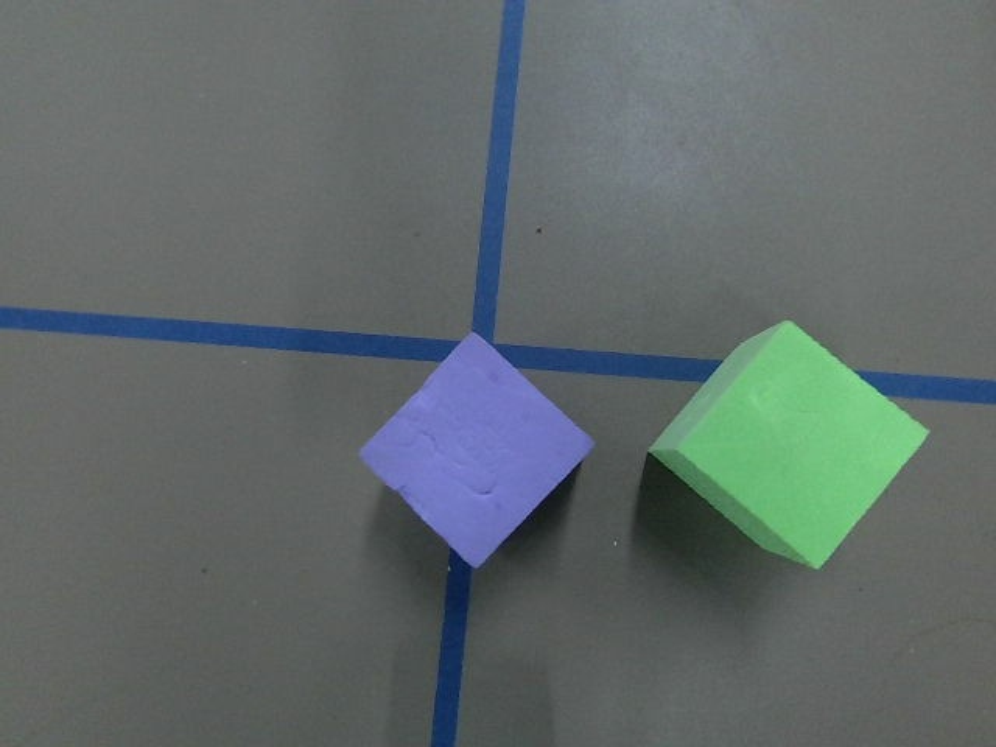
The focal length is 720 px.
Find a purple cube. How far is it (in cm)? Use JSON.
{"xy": [478, 447], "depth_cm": 24.9}
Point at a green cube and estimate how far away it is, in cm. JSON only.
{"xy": [786, 439], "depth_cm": 24.1}
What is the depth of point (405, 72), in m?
0.33
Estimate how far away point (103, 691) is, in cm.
30.6
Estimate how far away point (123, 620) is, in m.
0.31
